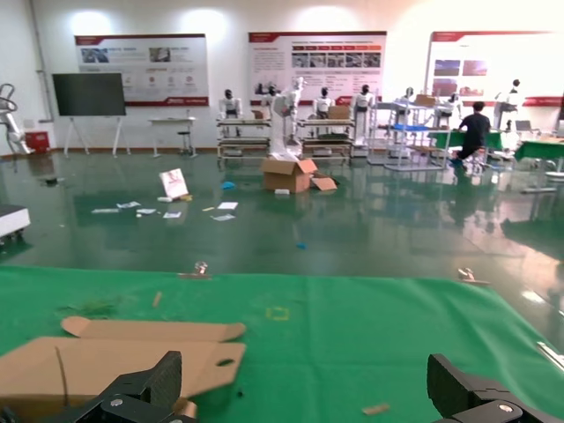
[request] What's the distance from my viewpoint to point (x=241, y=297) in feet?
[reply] It's about 2.2ft away.
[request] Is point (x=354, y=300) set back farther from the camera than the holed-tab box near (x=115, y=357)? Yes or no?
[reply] yes
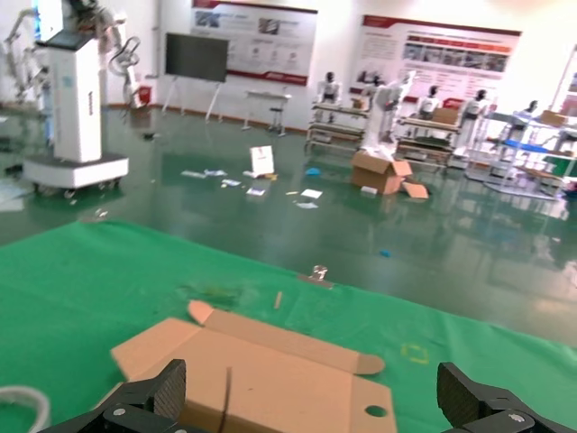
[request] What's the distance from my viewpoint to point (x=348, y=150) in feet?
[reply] It's about 22.4ft away.
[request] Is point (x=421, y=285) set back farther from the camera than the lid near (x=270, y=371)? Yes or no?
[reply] yes
